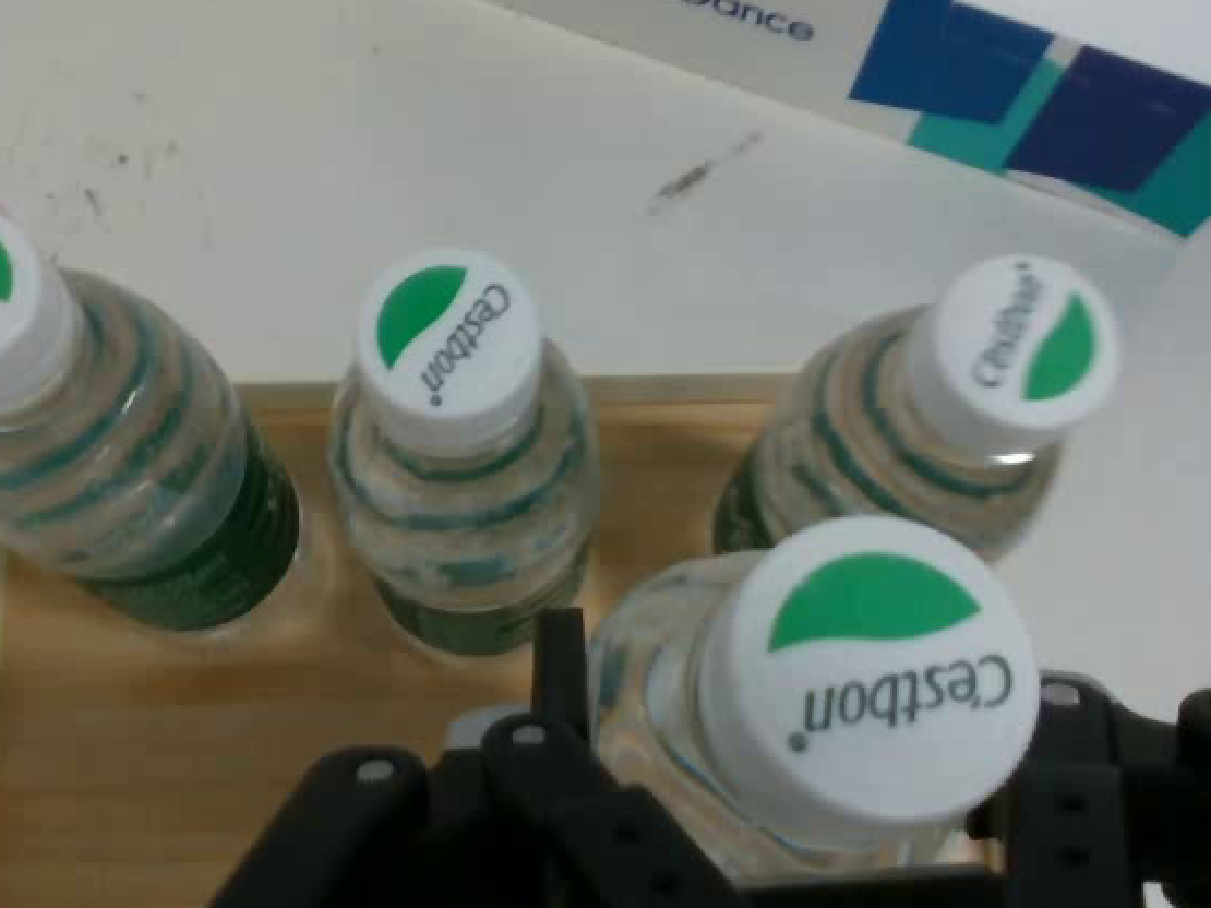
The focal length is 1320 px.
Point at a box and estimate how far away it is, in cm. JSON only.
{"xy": [915, 66], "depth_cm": 41.6}
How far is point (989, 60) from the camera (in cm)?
40.1
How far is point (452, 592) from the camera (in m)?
0.295
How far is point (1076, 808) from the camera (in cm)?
11.8
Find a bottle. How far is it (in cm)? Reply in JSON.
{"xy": [930, 415], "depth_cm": 23.3}
